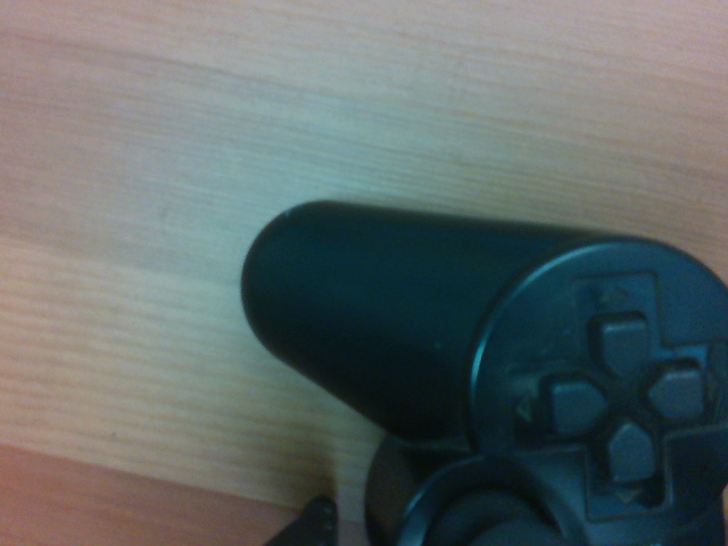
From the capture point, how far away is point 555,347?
3.77 inches

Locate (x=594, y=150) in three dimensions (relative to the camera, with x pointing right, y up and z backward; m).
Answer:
(0.046, 0.023, -0.140)

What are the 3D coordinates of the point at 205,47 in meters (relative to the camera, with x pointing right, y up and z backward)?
(-0.033, 0.044, -0.141)

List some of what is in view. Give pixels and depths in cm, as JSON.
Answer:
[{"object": "gamepad", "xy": [454, 341], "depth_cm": 9.7}]

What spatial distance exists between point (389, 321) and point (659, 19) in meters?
0.09

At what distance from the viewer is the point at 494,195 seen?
0.462ft

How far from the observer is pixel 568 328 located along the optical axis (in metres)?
0.10

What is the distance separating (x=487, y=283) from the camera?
97 mm

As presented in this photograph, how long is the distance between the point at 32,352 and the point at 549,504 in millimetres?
109

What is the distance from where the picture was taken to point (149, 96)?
142 mm

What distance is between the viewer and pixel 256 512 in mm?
147

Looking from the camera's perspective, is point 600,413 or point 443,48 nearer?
point 600,413

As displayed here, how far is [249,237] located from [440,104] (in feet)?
0.16

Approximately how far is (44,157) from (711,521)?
0.14m

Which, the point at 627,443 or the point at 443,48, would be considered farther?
the point at 443,48

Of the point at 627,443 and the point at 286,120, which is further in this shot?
the point at 286,120

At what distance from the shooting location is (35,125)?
0.470 feet

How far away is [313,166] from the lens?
142mm
